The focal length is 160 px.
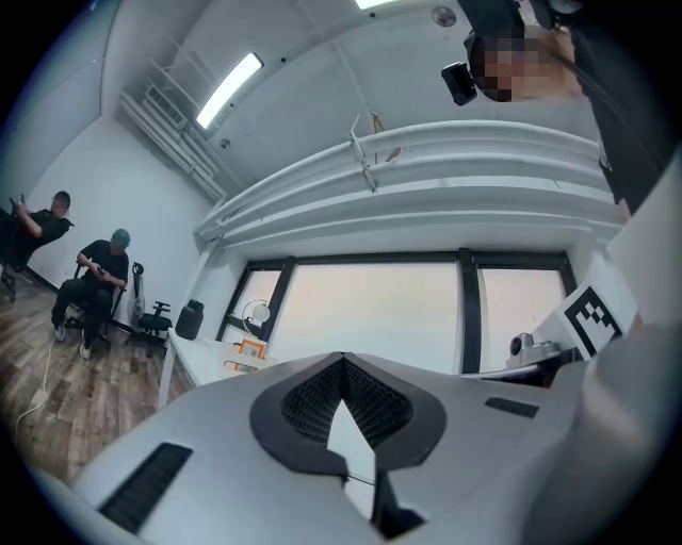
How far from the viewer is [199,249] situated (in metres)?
2.402

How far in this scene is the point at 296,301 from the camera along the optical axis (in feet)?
5.265

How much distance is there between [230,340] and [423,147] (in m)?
3.142

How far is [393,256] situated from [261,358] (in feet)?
3.788

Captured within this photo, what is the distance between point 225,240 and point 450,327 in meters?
3.137

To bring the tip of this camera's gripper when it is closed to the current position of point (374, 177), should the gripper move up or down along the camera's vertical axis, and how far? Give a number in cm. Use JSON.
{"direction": "up", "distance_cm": 67.8}

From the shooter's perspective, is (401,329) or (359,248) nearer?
(401,329)

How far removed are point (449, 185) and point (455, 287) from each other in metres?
0.708

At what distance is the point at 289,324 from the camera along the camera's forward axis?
1.516 m

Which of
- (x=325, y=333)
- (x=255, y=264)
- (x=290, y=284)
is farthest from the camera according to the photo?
(x=255, y=264)

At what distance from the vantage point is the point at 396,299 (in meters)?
1.169

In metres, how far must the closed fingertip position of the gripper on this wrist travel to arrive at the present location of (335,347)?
1.224

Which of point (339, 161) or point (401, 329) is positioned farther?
point (401, 329)

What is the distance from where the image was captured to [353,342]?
1.168m

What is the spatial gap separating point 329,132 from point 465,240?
2000 mm

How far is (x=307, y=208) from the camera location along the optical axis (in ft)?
4.723

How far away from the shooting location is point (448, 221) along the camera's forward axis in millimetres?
894

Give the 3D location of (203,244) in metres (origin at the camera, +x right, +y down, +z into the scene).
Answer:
(-2.600, -0.535, 2.454)

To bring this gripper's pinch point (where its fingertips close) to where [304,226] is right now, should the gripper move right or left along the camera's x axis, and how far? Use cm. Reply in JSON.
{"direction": "left", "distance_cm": 38.2}

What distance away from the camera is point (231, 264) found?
2.014 m

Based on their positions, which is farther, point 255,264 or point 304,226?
point 255,264

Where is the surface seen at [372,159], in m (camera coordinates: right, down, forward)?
(0.259, -0.957, 1.176)

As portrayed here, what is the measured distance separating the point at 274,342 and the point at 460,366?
5.206 ft

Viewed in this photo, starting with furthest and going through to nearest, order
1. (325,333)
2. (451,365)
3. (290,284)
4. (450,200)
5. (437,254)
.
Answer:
(290,284) > (325,333) > (437,254) > (450,200) > (451,365)

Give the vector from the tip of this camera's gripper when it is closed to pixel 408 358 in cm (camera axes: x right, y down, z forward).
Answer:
(43.4, 51.2, 83.4)

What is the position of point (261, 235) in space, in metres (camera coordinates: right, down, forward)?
(-1.035, -0.480, 1.933)

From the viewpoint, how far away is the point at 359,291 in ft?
4.415
